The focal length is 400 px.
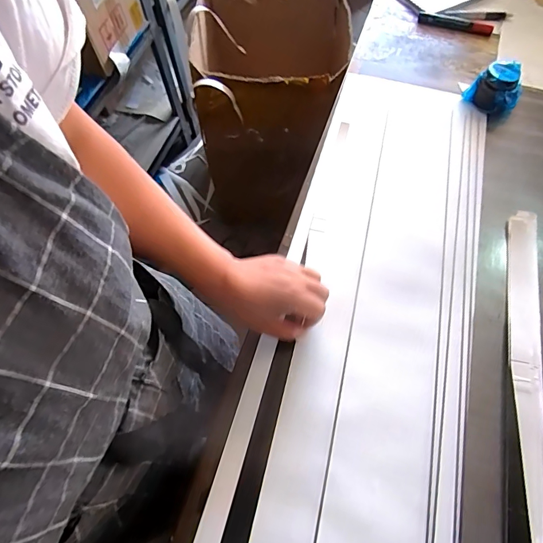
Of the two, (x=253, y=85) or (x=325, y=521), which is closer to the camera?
(x=325, y=521)

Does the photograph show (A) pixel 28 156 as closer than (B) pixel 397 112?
Yes

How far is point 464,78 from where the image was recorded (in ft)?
2.186

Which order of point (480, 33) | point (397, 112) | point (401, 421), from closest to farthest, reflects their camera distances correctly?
point (401, 421) < point (397, 112) < point (480, 33)

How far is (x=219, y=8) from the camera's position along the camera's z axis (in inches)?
51.85

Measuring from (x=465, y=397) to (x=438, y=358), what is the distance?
0.049 meters

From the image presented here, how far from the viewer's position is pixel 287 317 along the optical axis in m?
0.434

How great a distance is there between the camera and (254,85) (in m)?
1.037

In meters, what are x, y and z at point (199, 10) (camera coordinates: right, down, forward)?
(-0.198, -0.746, 1.189)

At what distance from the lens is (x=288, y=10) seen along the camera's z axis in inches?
51.81

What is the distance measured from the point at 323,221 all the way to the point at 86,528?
0.408 m

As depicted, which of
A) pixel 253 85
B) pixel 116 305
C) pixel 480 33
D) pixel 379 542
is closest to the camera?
pixel 116 305

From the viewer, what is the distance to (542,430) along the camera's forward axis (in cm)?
38.9

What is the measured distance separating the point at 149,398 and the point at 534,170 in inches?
23.49

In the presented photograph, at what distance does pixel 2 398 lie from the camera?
7.64 inches

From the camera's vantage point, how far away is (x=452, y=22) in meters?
0.732

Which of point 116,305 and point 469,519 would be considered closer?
point 116,305

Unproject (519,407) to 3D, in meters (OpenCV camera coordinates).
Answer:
(0.264, 0.144, 0.403)

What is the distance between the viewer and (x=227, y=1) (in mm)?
1322

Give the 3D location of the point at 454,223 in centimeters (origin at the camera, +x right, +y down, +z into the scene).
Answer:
(24.7, -6.4, 52.1)

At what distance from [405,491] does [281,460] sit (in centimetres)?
12.7

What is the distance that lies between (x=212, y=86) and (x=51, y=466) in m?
1.008

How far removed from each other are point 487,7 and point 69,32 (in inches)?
31.54
